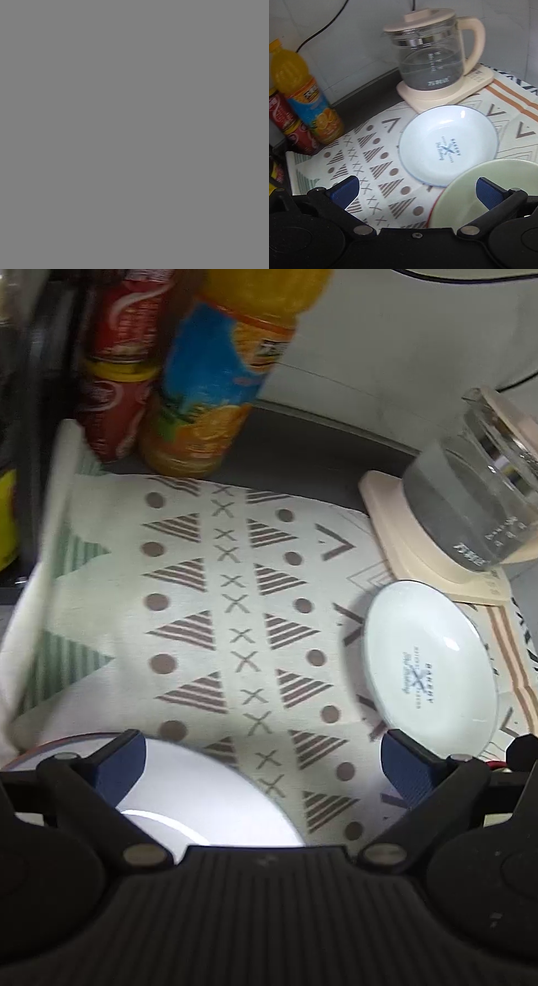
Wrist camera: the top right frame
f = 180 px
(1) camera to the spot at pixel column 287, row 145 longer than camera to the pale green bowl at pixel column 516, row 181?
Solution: yes
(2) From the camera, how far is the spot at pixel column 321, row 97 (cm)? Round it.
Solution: 36
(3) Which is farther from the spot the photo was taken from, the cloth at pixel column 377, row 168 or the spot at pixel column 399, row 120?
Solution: spot at pixel column 399, row 120
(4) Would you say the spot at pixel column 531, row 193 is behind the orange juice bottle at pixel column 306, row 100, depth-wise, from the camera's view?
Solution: no
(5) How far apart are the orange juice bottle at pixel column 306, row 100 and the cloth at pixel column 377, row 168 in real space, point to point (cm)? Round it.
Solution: 20
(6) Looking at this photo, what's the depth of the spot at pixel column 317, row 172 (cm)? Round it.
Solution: 37
